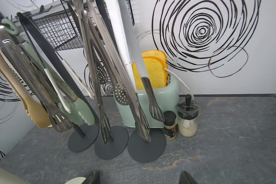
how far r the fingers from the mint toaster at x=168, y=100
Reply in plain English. Around 309 millimetres, I'd say.
